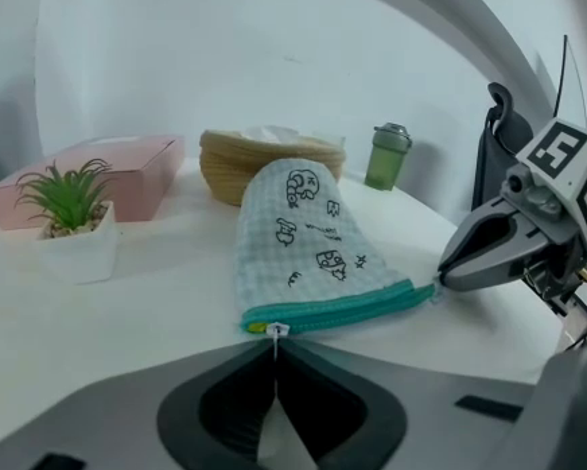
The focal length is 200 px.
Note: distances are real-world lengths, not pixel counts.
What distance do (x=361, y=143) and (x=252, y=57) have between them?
411mm

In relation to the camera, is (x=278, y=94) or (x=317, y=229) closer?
(x=317, y=229)

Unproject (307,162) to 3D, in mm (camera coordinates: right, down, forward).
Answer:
(15, -77, 208)

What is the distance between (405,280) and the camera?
0.155 metres

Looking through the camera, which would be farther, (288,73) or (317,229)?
(288,73)

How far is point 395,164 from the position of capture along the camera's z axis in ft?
1.424

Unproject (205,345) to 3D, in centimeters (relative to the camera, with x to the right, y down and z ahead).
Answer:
(-5.1, 6.5, 10.2)

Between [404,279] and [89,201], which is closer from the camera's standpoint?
[89,201]

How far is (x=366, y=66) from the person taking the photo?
50.2cm

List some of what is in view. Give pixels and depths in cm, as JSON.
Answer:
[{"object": "pouch", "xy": [302, 236], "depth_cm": 16.8}]

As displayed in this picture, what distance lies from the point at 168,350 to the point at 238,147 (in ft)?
0.680

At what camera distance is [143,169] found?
0.171m

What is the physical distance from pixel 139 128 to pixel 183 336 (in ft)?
1.969

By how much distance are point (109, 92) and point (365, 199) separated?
0.698 metres

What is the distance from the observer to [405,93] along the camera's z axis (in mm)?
569

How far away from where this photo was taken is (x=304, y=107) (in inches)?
20.79

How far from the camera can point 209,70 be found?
414 mm

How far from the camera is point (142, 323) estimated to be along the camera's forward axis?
10.1 cm
